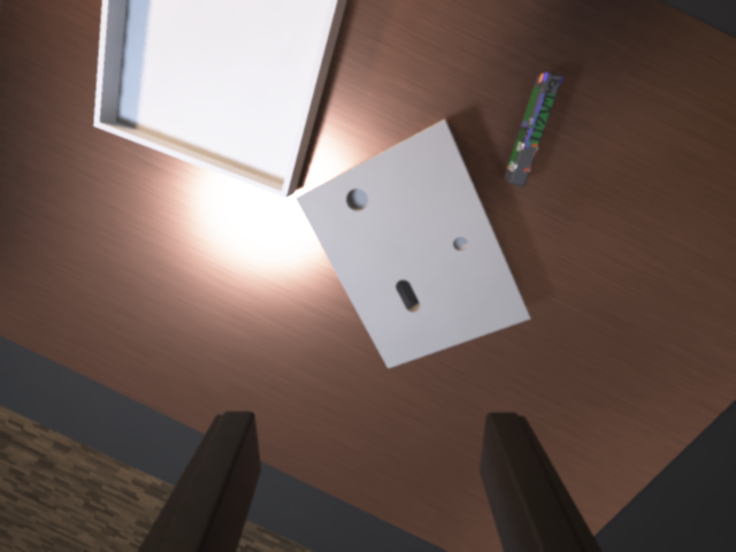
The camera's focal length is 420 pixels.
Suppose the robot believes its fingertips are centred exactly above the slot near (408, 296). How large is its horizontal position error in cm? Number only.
2

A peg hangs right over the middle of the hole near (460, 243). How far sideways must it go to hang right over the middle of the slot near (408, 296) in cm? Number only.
5

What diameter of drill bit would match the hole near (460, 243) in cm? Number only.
1

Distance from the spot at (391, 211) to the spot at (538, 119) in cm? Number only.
9

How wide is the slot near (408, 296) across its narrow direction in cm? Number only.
1

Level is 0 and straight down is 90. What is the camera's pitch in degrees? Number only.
67

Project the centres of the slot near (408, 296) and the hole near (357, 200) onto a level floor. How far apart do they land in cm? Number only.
7

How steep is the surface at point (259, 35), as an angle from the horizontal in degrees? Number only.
0

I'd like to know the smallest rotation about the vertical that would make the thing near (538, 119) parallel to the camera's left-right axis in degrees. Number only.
78

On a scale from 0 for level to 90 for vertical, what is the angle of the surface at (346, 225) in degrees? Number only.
0

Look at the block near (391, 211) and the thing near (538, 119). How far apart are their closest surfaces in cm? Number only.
2

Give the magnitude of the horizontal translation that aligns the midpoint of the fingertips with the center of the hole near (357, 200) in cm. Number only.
5

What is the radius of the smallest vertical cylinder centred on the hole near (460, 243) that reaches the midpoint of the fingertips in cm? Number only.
3

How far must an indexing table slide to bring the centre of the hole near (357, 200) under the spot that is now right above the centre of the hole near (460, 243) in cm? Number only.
7

